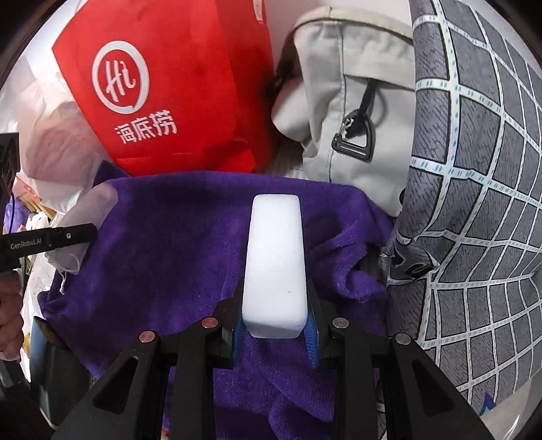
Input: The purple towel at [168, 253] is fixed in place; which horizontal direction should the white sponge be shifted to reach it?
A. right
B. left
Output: B.
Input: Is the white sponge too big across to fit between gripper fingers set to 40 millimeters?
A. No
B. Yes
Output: A.
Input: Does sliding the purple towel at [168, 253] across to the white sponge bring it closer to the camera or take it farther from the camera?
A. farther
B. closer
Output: B.
